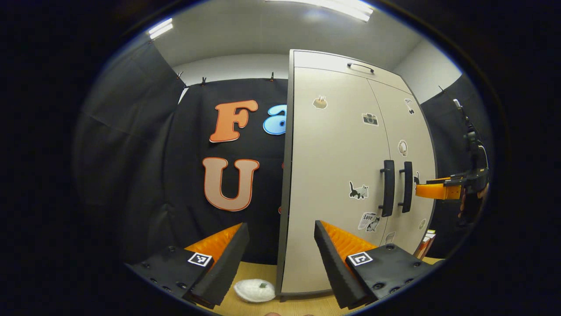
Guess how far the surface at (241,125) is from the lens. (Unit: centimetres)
75.8 centimetres

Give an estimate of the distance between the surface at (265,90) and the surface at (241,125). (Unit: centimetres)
33.9 centimetres

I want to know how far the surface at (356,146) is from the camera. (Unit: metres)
0.289 metres

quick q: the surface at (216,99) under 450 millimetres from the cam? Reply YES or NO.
NO

